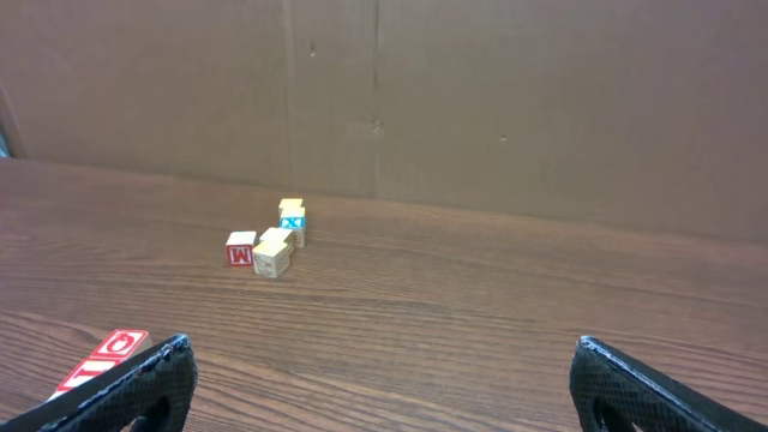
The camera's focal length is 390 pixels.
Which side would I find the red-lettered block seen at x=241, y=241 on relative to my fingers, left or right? Left
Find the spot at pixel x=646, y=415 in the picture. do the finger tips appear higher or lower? Higher
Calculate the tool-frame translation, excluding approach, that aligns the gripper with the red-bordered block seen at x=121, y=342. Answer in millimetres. Left 206 mm / down 148 mm
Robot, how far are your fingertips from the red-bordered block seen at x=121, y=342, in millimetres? Around 302 mm
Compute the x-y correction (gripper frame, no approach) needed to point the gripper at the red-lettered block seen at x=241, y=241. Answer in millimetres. Left 164 mm / down 146 mm
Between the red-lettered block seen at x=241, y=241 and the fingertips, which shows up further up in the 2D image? The red-lettered block seen at x=241, y=241
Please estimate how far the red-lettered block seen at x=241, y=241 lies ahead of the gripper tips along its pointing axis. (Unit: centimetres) Around 32.7 cm
